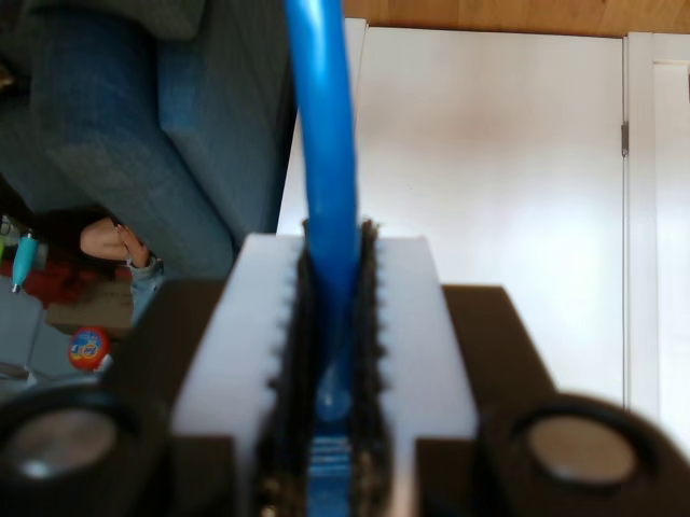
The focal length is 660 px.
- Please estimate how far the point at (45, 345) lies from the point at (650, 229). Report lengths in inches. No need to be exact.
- 134 inches.
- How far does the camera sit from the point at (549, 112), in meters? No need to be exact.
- 1.85 meters.
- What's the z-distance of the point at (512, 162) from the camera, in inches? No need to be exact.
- 71 inches.
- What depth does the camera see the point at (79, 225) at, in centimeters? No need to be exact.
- 266 centimeters.
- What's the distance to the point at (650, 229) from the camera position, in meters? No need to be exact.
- 1.69 meters.
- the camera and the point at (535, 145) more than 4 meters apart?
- No.
